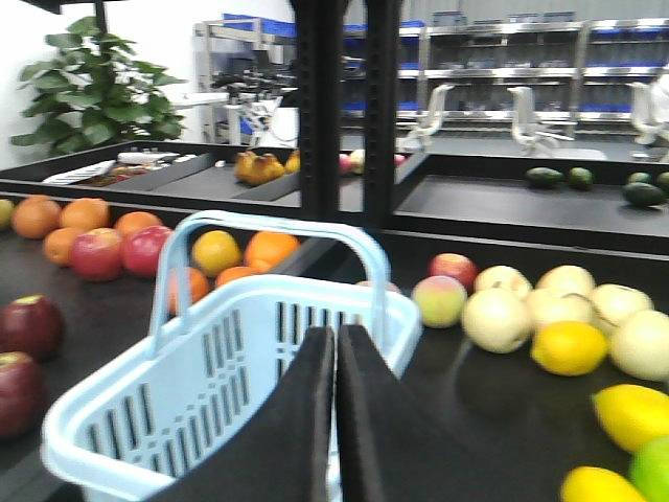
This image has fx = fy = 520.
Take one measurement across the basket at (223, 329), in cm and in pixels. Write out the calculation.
Physical size: about 23.9 cm
Edges: (46, 416), (382, 252)
Size in the image = sqrt((382 - 46)^2 + (416 - 252)^2) = 374 px
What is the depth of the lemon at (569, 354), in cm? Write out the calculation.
Physical size: about 6.3 cm
Edges: (569, 320), (569, 374)
Size in the image = 374 - 320 = 54 px
Distance from the camera = focal length * physical size / size in the image = 520 * 6.3 / 54 = 60.7 cm
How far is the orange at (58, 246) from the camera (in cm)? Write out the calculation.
Physical size: about 6.8 cm
Edges: (52, 262), (67, 227)
Size in the image = sqrt((67 - 52)^2 + (262 - 227)^2) = 38 px
Distance from the camera = focal length * physical size / size in the image = 520 * 6.8 / 38 = 93.1 cm
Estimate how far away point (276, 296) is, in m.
0.517
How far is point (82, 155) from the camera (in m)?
1.797
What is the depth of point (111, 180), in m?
1.559
